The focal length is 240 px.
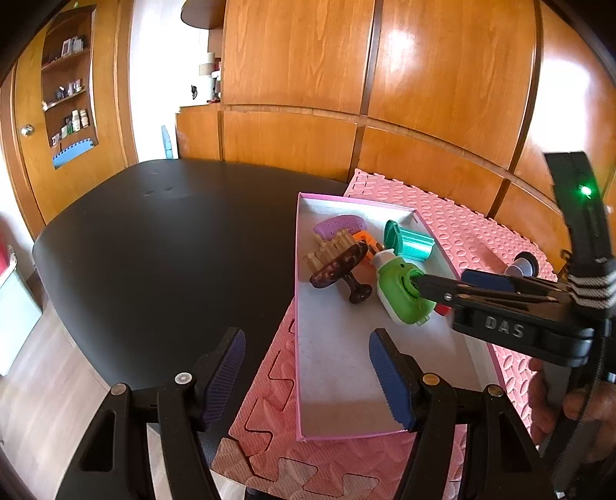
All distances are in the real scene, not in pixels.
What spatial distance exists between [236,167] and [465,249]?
55.1 cm

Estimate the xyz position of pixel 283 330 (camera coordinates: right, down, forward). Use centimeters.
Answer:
(-2.0, 5.5, 20.3)

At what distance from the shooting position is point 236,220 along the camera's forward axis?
36.4 centimetres

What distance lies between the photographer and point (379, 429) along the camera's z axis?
14.1cm

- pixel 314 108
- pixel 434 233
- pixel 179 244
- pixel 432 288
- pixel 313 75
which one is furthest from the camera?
pixel 314 108

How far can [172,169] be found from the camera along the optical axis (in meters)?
0.558

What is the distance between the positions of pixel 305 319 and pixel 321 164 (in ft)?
1.487

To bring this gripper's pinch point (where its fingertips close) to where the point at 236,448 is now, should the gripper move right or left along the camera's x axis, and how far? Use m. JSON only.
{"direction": "left", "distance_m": 0.048}

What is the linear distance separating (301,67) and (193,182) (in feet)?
1.204

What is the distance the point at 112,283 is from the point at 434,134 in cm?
65.2

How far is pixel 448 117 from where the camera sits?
360mm

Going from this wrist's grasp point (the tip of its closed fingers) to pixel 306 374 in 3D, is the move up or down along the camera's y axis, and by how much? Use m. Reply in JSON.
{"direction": "down", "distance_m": 0.047}

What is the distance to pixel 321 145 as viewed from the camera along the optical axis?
1.679ft

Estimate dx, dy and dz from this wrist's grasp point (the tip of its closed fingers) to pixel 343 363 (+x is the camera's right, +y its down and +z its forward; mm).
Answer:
(30, 43, 50)

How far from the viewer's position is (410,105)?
0.378m

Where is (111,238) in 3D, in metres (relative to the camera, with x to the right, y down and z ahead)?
(-0.355, -0.055, 0.322)

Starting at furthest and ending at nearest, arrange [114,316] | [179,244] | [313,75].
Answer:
1. [313,75]
2. [179,244]
3. [114,316]

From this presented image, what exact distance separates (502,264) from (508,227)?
0.758 feet

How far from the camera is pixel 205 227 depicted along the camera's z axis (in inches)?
13.75

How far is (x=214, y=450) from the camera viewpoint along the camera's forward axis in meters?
0.130

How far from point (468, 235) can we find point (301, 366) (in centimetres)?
39.3

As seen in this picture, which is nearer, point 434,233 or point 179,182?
point 434,233

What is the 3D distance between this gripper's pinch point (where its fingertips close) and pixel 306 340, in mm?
67

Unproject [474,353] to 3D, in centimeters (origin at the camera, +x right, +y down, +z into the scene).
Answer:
(17.2, 8.7, 18.7)

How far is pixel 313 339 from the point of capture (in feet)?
0.637

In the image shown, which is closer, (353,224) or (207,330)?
(207,330)

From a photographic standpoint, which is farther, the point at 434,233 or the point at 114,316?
the point at 434,233
